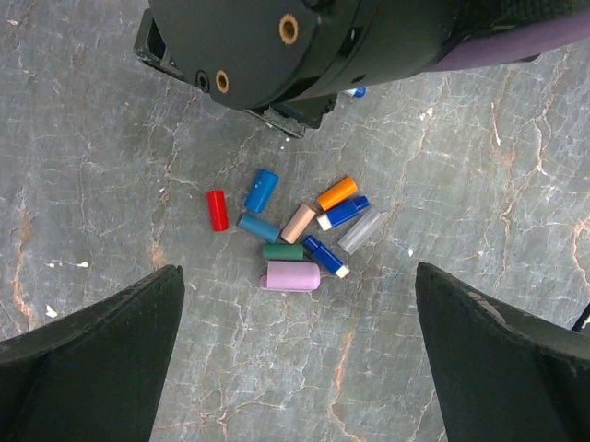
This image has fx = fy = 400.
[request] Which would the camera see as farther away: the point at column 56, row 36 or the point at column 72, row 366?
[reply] The point at column 56, row 36 is deeper.
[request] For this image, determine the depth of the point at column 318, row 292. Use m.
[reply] Close to 0.320 m.
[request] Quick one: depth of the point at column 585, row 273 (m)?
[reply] Around 0.327 m.
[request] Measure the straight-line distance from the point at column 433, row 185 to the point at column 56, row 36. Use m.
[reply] Around 0.297 m.
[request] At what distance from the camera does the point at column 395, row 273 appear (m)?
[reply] About 0.321 m.
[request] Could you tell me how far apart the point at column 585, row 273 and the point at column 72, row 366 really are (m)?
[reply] They're about 0.382 m apart.
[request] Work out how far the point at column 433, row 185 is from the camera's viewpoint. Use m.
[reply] The point at column 433, row 185 sits about 0.311 m away.
